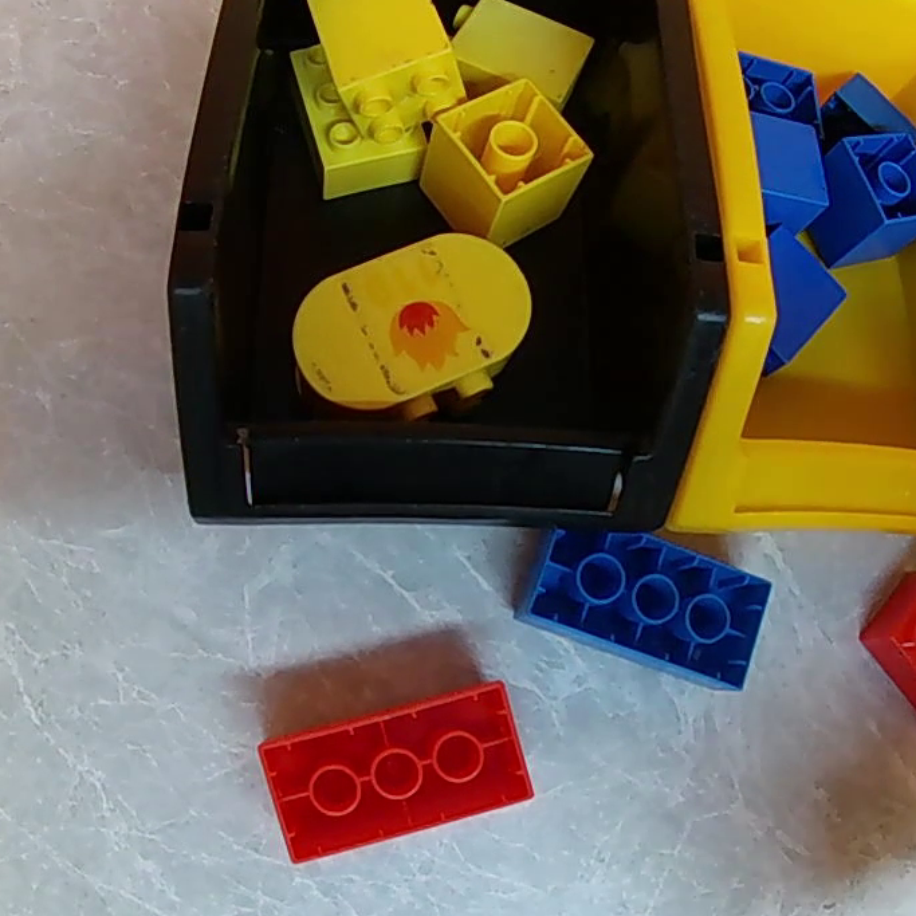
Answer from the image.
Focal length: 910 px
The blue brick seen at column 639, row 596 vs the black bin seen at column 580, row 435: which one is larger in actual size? the black bin
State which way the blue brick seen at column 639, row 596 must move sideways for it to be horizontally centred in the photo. left
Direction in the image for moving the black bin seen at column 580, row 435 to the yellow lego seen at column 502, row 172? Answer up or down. up
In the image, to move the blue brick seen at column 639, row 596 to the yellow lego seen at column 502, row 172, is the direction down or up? up
